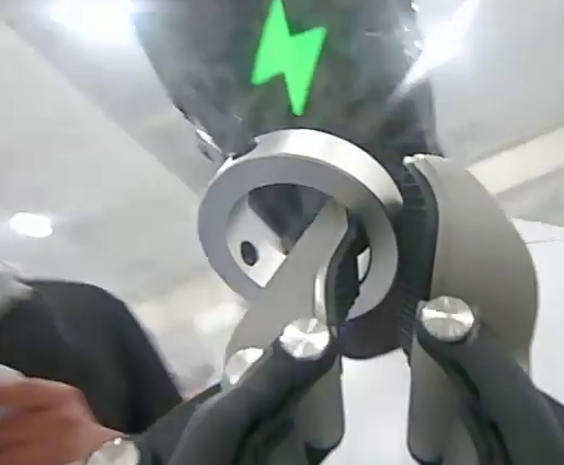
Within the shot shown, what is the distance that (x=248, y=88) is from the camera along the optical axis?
28.6 centimetres

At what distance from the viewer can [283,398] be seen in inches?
3.24

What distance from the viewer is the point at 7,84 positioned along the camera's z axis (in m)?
3.86

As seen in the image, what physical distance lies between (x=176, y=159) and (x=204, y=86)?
437.5 centimetres

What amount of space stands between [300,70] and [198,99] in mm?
63

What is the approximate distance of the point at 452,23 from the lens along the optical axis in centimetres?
377.4

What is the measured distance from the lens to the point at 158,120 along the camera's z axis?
166.47 inches

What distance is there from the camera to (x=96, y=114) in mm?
4099

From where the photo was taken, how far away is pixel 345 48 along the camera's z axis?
0.27 meters

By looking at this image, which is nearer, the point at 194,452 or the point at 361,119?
the point at 194,452

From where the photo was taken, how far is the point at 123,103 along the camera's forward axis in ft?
13.42

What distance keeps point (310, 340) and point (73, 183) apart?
16.130 ft

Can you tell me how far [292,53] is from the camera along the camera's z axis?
27.5 centimetres

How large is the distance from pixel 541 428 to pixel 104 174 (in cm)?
480.5

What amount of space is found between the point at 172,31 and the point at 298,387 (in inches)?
10.02

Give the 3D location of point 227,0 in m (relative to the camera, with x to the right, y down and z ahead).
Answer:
(-0.028, -0.123, 0.276)

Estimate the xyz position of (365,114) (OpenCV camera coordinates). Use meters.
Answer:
(0.047, -0.064, 0.275)

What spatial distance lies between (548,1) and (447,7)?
2.650ft

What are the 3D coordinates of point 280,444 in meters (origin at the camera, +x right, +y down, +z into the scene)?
(0.000, 0.033, 0.083)
